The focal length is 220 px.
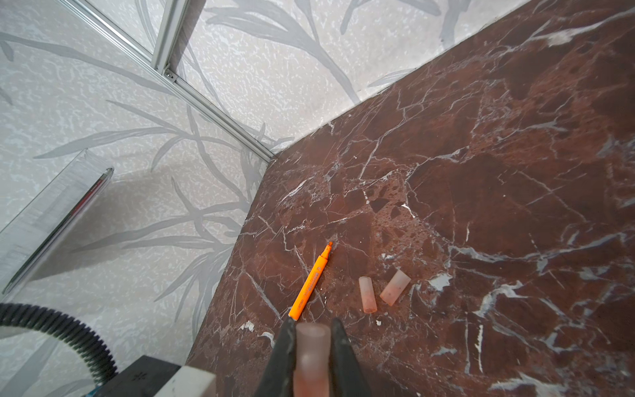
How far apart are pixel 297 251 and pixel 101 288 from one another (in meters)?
0.46

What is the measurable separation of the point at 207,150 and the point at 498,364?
2.479 feet

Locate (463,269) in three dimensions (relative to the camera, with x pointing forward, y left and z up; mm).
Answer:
(215, -149, -62)

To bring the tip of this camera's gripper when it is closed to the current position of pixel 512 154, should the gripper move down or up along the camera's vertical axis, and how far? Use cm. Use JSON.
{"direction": "up", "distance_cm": 9.5}

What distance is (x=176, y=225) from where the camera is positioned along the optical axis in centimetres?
61.6

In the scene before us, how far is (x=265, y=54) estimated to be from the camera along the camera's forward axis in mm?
528

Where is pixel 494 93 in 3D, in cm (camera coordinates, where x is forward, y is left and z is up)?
(28.0, -23.2, 12.6)

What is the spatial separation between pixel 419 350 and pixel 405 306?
3.8cm

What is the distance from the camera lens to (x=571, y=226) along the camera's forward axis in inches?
6.95

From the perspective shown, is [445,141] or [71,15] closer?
[445,141]

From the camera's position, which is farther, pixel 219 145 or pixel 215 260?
pixel 219 145

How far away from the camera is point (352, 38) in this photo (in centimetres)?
44.9

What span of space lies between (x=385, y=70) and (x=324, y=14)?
0.522 ft

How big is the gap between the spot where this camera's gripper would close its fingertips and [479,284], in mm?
188

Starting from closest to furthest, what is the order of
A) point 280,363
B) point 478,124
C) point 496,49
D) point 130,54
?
point 280,363
point 478,124
point 496,49
point 130,54

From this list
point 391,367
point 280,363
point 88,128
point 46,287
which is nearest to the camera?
point 280,363

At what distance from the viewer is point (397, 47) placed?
438 mm

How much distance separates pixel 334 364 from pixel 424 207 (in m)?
0.25

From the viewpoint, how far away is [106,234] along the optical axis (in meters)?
0.52

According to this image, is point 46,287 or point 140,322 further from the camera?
point 140,322

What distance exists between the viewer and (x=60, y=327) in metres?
0.13

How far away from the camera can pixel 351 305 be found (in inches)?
11.11

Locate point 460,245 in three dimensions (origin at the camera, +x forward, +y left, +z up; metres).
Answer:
(0.226, -0.153, -0.043)

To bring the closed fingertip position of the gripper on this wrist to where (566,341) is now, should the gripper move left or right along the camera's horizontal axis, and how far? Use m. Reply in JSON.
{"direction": "right", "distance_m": 0.177}

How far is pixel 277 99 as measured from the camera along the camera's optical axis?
623mm

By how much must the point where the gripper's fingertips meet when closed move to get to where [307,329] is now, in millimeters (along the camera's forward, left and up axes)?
(-12, 0, 6)

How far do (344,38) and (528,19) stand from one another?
28.1 centimetres
